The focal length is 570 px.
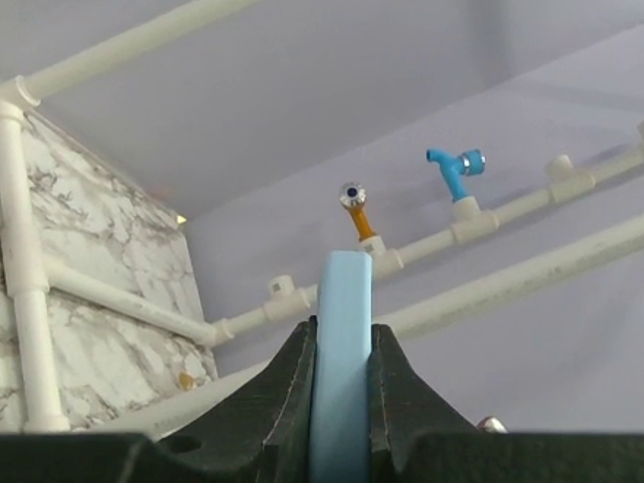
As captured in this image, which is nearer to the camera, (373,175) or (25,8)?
(25,8)

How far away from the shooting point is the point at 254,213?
1010 millimetres

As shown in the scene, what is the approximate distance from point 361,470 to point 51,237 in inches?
24.19

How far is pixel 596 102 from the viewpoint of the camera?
876 mm

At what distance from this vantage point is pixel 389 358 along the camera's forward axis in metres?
0.113

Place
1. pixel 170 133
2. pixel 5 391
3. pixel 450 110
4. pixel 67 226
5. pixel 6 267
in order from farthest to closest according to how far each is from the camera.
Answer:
1. pixel 450 110
2. pixel 170 133
3. pixel 67 226
4. pixel 6 267
5. pixel 5 391

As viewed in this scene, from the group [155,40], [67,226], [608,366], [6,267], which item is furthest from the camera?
[608,366]

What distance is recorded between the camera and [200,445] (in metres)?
0.073

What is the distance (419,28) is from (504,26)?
0.142m

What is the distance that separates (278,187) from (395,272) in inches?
11.65

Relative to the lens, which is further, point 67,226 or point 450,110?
point 450,110

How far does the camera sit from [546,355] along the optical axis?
2.529 feet

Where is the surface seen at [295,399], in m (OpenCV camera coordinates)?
(-0.004, 0.026, 0.094)

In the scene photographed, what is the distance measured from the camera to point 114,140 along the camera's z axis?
81.6 centimetres

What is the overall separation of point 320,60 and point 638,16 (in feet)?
1.753

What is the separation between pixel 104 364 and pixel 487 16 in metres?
0.671

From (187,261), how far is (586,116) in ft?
2.237

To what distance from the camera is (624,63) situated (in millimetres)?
887

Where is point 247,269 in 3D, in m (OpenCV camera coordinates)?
(-0.122, 0.047, 0.972)

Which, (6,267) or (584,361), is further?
(584,361)

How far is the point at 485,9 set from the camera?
0.787 meters

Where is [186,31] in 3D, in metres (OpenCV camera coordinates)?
(-0.136, -0.212, 0.600)

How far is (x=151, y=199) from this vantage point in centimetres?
92.8
